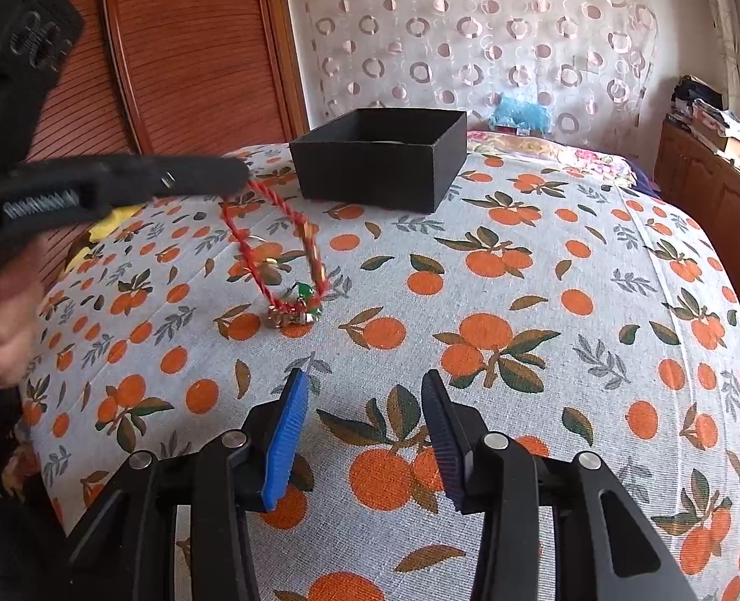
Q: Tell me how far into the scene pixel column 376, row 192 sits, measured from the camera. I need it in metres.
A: around 0.247m
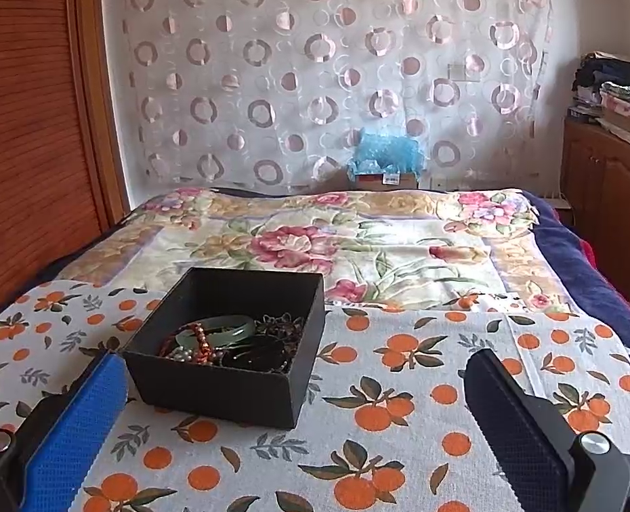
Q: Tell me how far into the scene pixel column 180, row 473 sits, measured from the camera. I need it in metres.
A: around 0.242m
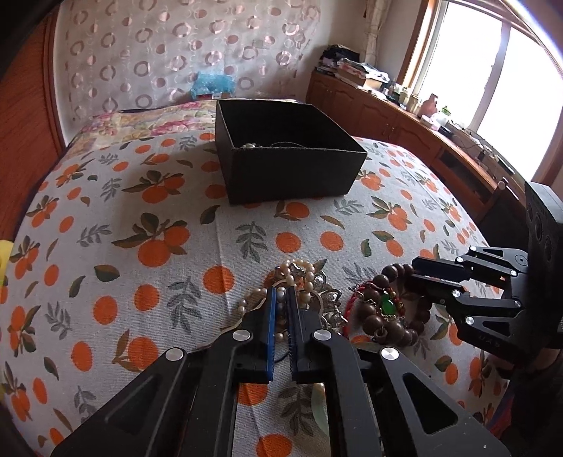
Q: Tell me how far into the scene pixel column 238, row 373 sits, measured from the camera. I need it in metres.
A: around 0.066m
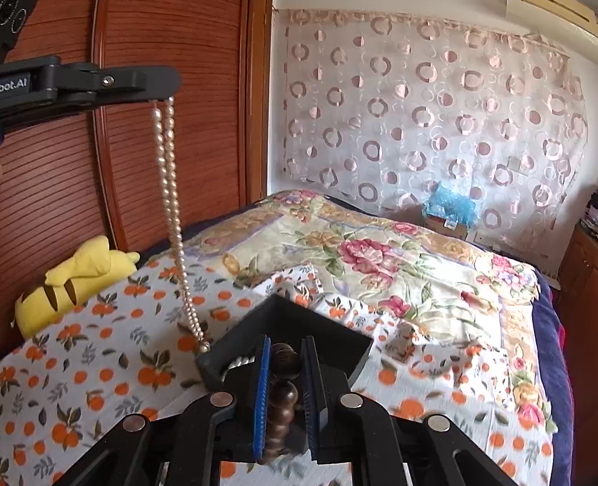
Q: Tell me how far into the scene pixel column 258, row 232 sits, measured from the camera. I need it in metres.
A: around 1.109m
